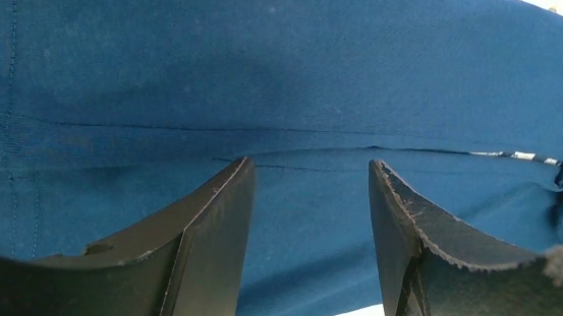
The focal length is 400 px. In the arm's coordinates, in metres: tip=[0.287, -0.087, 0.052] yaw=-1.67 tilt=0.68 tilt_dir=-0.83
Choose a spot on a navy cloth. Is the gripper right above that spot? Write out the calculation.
Navy cloth: at (184, 36)
Going straight down, the gripper lands at: (274, 130)
Gap right in the image ~ -0.034 m
Gap up in the image ~ 0.046 m
Image right, in the arm's axes = (cos(yaw), sin(yaw)) = (cos(-1.67), sin(-1.67)) = (-0.099, -0.995)
Image up, in the arm's axes = (-sin(yaw), cos(yaw)) = (0.995, -0.099)
Move = gap right * image right + gap up * image up = -0.034 * (-0.099, -0.995) + 0.046 * (0.995, -0.099) = (0.049, 0.029) m
Goal = tip + move = (0.287, -0.087) + (0.049, 0.029) = (0.336, -0.058) m
Distance to move = sqrt(0.049**2 + 0.029**2) = 0.057 m
Lined up (within 0.02 m)? 0.057 >= 0.02, so no
